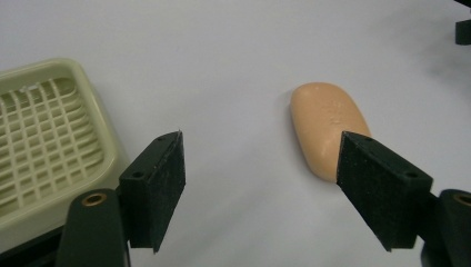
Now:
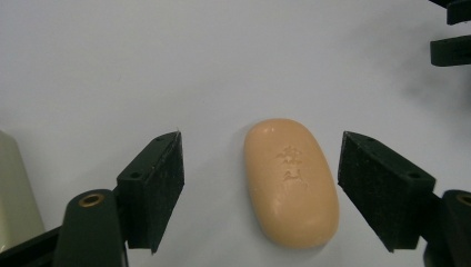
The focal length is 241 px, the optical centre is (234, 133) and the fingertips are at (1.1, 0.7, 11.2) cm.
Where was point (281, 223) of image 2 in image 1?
[328, 160]
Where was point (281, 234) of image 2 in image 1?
[327, 169]
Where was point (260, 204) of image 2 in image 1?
[309, 145]
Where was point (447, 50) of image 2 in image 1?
[468, 31]
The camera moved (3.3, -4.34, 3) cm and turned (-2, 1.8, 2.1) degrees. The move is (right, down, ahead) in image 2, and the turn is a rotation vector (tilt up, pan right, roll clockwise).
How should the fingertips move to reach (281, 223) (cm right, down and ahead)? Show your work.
Same point in image 1: (328, 160)
Lens distortion: small
Without the rotation = (328, 160) rotated by (2, -1.8, -2.1) degrees = (320, 148)
Disparity in y = 148 − 223 = -75 px
Pixels from centre = 148 − 133 = 15 px
Depth = (focal length × move down − pixels from centre × move ahead) / disparity = (241 × (-4.34) − 15 × 3) / (-75) = (-1045.94 − 45) / (-75) = -1090.94 / (-75) = 14.5 cm
Right of the camera = (x − centre x) × depth / focal length = (281 − 234) × 14.5 / 241 = 2.8 cm
Down from the camera = (y − centre y) × depth / focal length = (223 − 133) × 14.5 / 241 = 5.4 cm
From the fingertips = (right, down, depth) − fingertips = (2.8, 5.4, 14.5) − (1.1, 0.7, 11.2) = (1.7, 4.7, 3.3) cm
Between the fingers? no
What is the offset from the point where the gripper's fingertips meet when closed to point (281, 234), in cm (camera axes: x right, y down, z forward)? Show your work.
Same point in image 1: (327, 169)
Lens distortion: small
Without the rotation = (327, 169) rotated by (2, -1.8, -2.1) degrees = (319, 157)
Disparity in y = 157 − 234 = -77 px
Pixels from centre = 157 − 133 = 24 px
Depth = (focal length × move down − pixels from centre × move ahead) / disparity = (241 × (-4.34) − 24 × 3) / (-77) = (-1045.94 − 72) / (-77) = -1117.94 / (-77) = 14.5 cm
Right of the camera = (x − centre x) × depth / focal length = (281 − 234) × 14.5 / 241 = 2.8 cm
Down from the camera = (y − centre y) × depth / focal length = (234 − 133) × 14.5 / 241 = 6.1 cm
From the fingertips = (right, down, depth) − fingertips = (2.8, 6.1, 14.5) − (1.1, 0.7, 11.2) = (1.7, 5.4, 3.3) cm
Between the fingers? no
